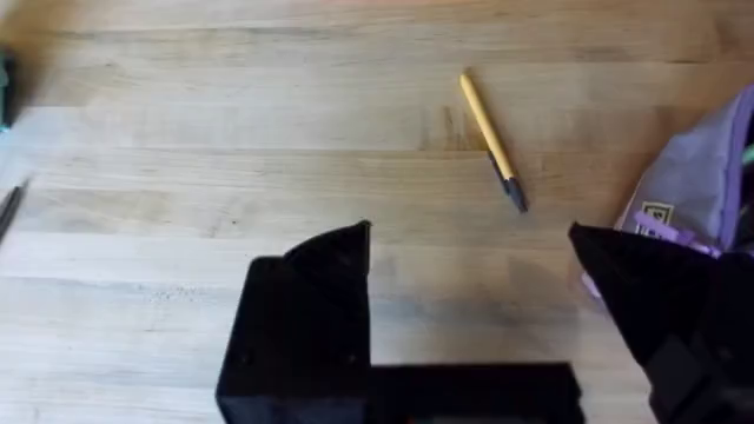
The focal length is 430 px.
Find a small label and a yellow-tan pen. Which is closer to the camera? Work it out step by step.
Small label: at (655, 210), depth: about 34.1 cm
Yellow-tan pen: at (503, 170), depth: about 39.5 cm
Depths: 34.1 < 39.5
Closer: small label
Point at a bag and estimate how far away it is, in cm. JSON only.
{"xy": [689, 207], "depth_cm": 31.9}
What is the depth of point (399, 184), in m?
0.41
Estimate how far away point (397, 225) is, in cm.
40.2
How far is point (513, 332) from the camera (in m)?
0.37
